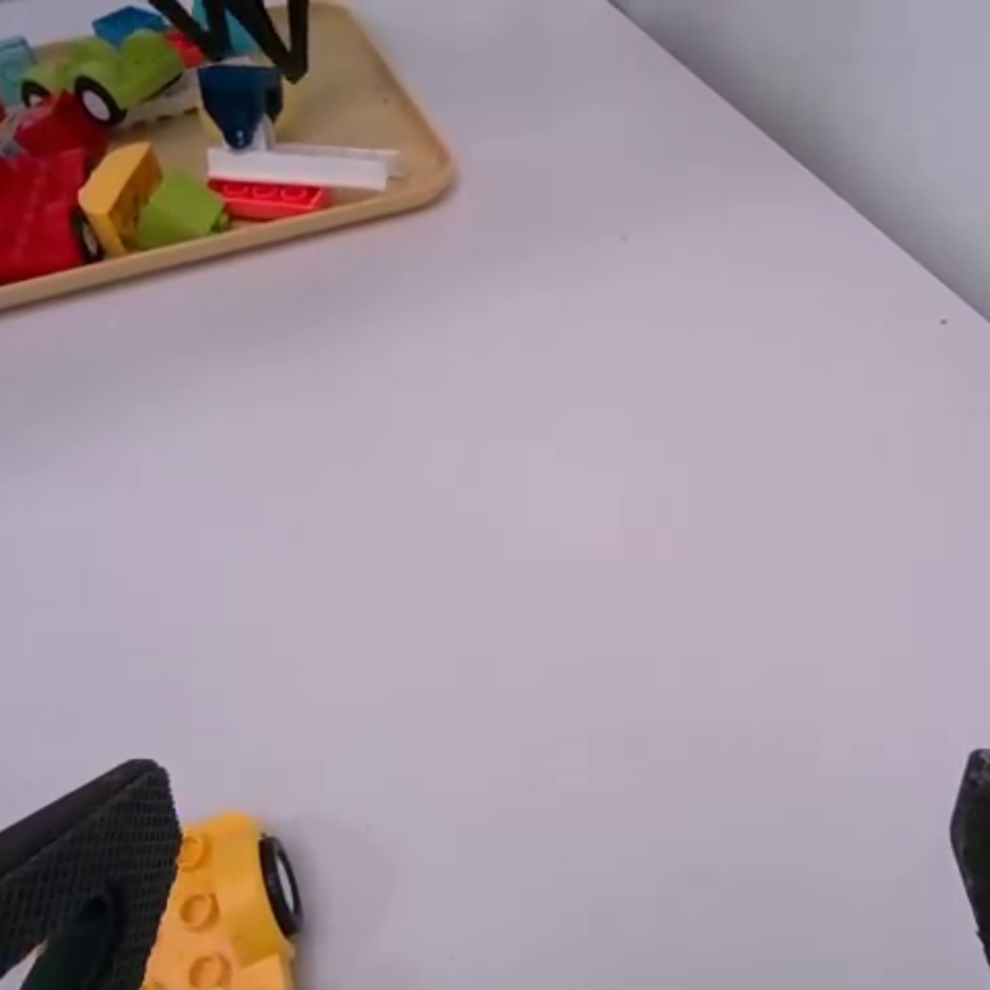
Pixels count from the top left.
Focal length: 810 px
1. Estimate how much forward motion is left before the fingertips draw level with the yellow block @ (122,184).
Something like 35 cm.
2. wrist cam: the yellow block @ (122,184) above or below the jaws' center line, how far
Looks like 4 cm up.
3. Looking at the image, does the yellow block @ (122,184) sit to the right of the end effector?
no
